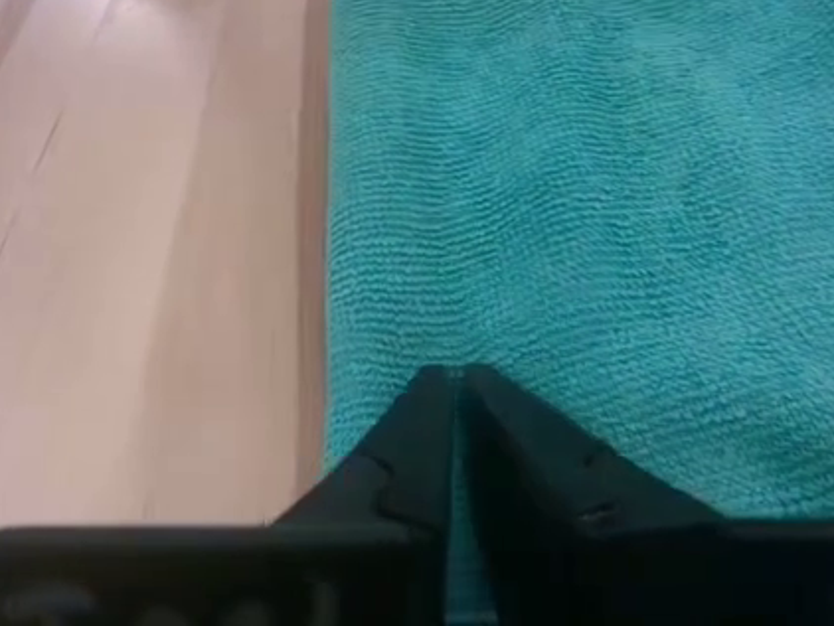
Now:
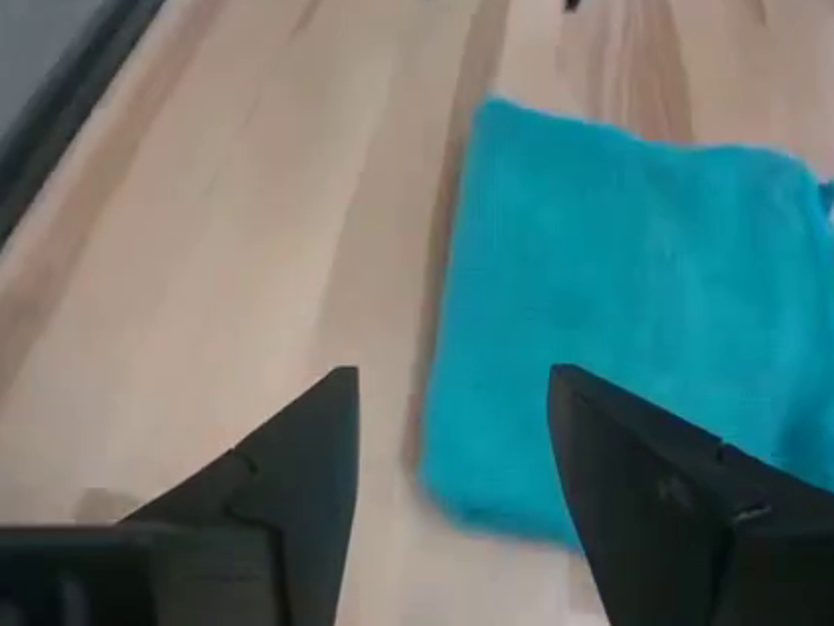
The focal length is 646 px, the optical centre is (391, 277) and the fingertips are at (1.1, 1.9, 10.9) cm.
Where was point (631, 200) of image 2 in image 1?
[585, 22]
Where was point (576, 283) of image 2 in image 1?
[528, 164]
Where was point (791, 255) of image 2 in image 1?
out of view
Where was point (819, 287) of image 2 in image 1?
out of view
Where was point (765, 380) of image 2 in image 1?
out of view
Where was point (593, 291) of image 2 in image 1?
[558, 167]
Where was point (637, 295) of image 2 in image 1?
[638, 144]
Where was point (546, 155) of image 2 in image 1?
[437, 13]
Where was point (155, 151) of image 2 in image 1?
out of view
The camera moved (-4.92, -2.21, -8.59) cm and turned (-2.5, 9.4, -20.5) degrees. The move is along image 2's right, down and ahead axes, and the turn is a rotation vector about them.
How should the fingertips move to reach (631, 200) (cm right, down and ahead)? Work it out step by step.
In image 1: (585, 22)
Lens distortion: small
Without the rotation = (585, 22) rotated by (2.5, -9.4, 20.5) degrees = (557, 66)
Shift in y = 66 - 200 = -134 px
Pixels from centre = 66 - 277 = -211 px
Depth = (focal length × move down - pixels from centre × move ahead) / shift = (646 × (-2.21) - (-211) × (-8.59)) / (-134) = (-1427.66 - 1812.49) / (-134) = -3240.15 / (-134) = 24.2 cm
Right of the camera = (x - centre x) × depth / focal length = (631 - 391) × 24.2 / 646 = 9.0 cm
Down from the camera = (y - centre y) × depth / focal length = (200 - 277) × 24.2 / 646 = -2.9 cm
From the fingertips = (right, down, depth) - fingertips = (9.0, -2.9, 24.2) - (1.1, 1.9, 10.9) = (7.9, -4.8, 13.3) cm
Would the fingertips close on that exact spot? no
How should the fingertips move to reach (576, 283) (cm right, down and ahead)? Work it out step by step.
In image 1: (528, 164)
Lens distortion: small
Without the rotation = (528, 164) rotated by (2.5, -9.4, 20.5) degrees = (458, 174)
Shift in x = 458 - 576 = -118 px
Pixels from centre = 458 - 391 = 67 px
Depth = (focal length × move right - pixels from centre × move ahead) / shift = (646 × (-4.92) - 67 × (-8.59)) / (-118) = (-3178.32 - (-575.53)) / (-118) = -2602.79 / (-118) = 22.1 cm
Right of the camera = (x - centre x) × depth / focal length = (576 - 391) × 22.1 / 646 = 6.3 cm
Down from the camera = (y - centre y) × depth / focal length = (283 - 277) × 22.1 / 646 = 0.2 cm
From the fingertips = (right, down, depth) - fingertips = (6.3, 0.2, 22.1) - (1.1, 1.9, 10.9) = (5.2, -1.7, 11.2) cm
Would the fingertips close on that exact spot? no
